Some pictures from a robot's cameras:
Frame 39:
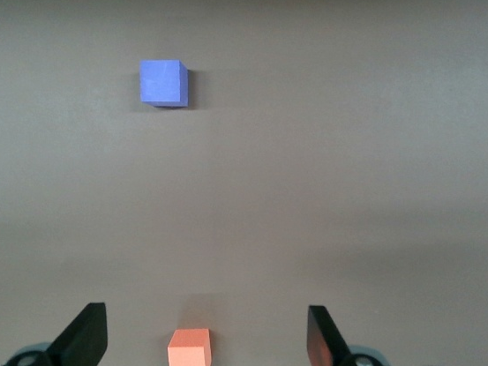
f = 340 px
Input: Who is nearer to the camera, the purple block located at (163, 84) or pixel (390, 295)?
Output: The nearer one is the purple block located at (163, 84).
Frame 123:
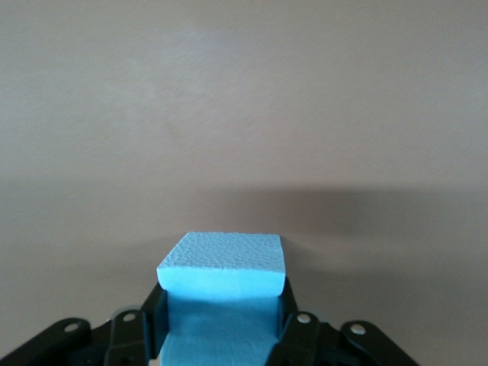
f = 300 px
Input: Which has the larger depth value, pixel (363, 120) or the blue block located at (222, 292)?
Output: Pixel (363, 120), I'd say.
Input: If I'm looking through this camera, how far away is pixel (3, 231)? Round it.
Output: It's about 8 inches away.
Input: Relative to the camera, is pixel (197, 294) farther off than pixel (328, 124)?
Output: no
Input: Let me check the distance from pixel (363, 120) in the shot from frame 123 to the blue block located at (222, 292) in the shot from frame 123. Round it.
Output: approx 5 inches
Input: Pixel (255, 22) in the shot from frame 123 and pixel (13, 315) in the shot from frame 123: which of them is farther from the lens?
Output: Pixel (13, 315) in the shot from frame 123 lies farther out.
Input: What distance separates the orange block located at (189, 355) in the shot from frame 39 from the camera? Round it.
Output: About 22 inches.
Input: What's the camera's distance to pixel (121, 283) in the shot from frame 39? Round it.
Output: Looks like 23 inches.
